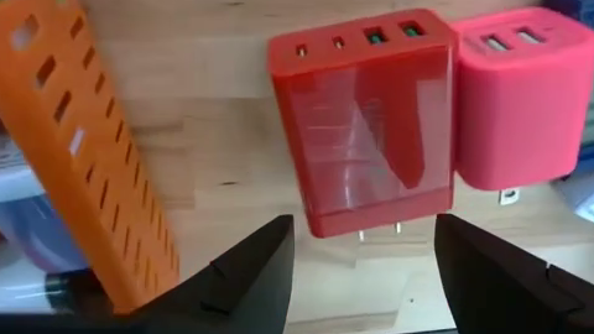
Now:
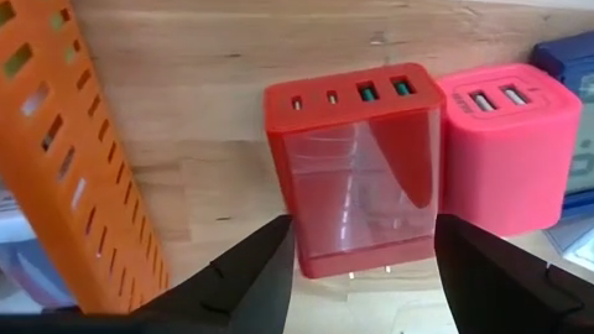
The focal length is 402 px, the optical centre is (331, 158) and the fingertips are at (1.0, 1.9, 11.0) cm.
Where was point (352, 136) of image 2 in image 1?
[360, 79]
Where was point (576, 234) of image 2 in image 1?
[588, 189]
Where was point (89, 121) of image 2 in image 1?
[84, 72]
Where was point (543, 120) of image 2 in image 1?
[561, 56]
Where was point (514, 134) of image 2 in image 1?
[529, 71]
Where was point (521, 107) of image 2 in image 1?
[537, 45]
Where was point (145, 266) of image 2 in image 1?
[149, 230]
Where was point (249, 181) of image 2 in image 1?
[253, 142]
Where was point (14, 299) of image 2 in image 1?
[18, 266]
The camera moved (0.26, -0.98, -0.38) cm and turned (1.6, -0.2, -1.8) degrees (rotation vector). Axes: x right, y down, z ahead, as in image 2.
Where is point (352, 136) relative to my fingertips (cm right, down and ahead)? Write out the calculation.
Match in image 1: (360, 79)
Lens distortion: small
With the camera's turn undone = (360, 79) rotated by (-1.6, 0.2, 1.8) degrees = (364, 92)
Parallax in y = 92 − 136 = -44 px
Pixels from centre = 92 − 158 = -66 px
Depth = (focal length × move down − pixels from centre × move ahead) / parallax = (402 × (-0.98) − (-66) × (-0.38)) / (-44) = (-393.96 − 25.08) / (-44) = -419.04 / (-44) = 9.5 cm
Right of the camera = (x − centre x) × depth / focal length = (352 − 331) × 9.5 / 402 = 0.5 cm
Down from the camera = (y − centre y) × depth / focal length = (136 − 158) × 9.5 / 402 = -0.5 cm
Offset = (right, down, depth) − fingertips = (0.5, -0.5, 9.5) − (1.0, 1.9, 11.0) = (-0.5, -2.4, -1.5) cm
Would closing now pinch that exact spot? no
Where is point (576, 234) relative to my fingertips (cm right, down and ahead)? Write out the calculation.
Match in image 1: (588, 189)
Lens distortion: small
With the camera's turn undone = (588, 189) rotated by (-1.6, 0.2, 1.8) degrees = (589, 209)
Parallax in y = 209 − 234 = -25 px
Pixels from centre = 209 − 158 = 51 px
Depth = (focal length × move down − pixels from centre × move ahead) / parallax = (402 × (-0.98) − 51 × (-0.38)) / (-25) = (-393.96 − (-19.38)) / (-25) = -374.58 / (-25) = 15.0 cm
Right of the camera = (x − centre x) × depth / focal length = (576 − 331) × 15.0 / 402 = 9.1 cm
Down from the camera = (y − centre y) × depth / focal length = (234 − 158) × 15.0 / 402 = 2.8 cm
Offset = (right, down, depth) − fingertips = (9.1, 2.8, 15.0) − (1.0, 1.9, 11.0) = (8.1, 0.9, 4.0) cm
Would closing now pinch that exact spot? no
